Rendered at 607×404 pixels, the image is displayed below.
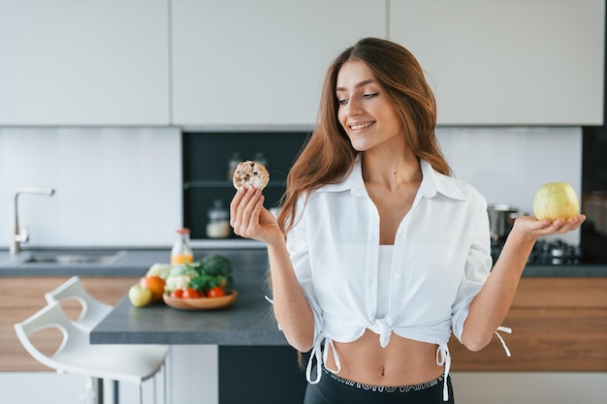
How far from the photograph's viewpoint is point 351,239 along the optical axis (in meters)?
1.68

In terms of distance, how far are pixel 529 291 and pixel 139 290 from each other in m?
1.91

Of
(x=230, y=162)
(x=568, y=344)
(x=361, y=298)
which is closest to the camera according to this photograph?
(x=361, y=298)

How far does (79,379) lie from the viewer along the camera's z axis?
148 inches

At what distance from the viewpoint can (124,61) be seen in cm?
376

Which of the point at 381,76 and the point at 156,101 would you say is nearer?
the point at 381,76

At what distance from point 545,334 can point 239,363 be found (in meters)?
1.62

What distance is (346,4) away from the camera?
3.74 m

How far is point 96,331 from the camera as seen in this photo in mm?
2229

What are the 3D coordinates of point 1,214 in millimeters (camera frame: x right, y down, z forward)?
(-1750, 73, 4180)

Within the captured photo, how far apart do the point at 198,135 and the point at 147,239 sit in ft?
2.24

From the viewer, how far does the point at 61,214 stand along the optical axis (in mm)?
4211

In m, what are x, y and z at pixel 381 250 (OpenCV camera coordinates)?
(0.18, 0.11, 1.69)

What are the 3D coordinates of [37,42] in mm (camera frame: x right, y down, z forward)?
(-1381, -830, 3742)

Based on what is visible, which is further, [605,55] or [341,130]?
[605,55]

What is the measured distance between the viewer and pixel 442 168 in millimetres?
1829

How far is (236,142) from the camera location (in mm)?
4250

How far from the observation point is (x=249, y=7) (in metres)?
3.75

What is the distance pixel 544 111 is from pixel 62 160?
2.70 m

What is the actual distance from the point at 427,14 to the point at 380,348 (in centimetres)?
246

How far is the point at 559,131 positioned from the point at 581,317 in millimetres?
1151

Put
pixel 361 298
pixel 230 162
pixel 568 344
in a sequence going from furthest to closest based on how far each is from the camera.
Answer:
pixel 230 162, pixel 568 344, pixel 361 298

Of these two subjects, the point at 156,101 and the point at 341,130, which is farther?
the point at 156,101
